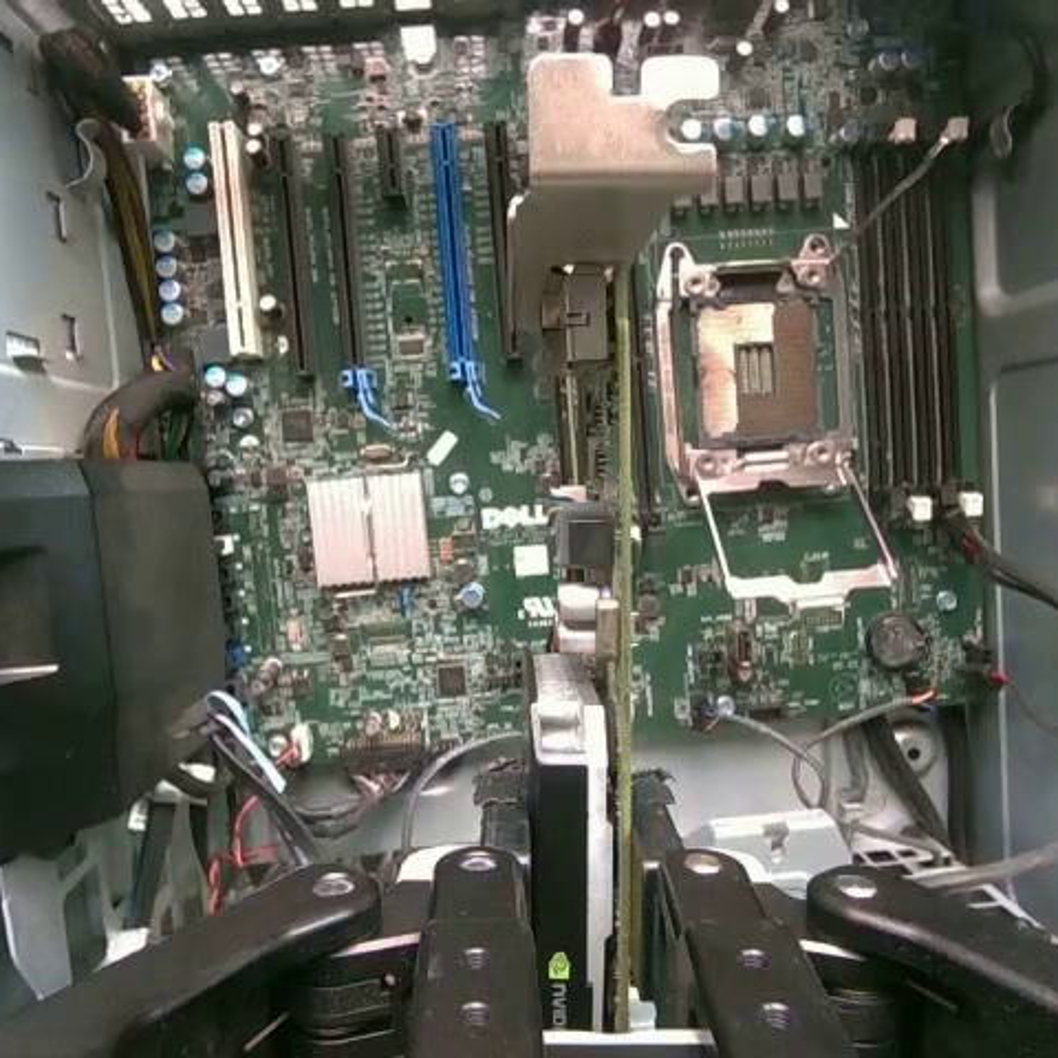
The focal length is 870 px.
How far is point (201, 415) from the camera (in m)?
0.339
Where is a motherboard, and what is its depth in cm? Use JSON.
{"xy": [728, 417], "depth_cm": 34.6}
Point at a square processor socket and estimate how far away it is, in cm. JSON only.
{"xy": [757, 358], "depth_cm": 34.6}
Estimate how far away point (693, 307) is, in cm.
34.0
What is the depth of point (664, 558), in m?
0.352
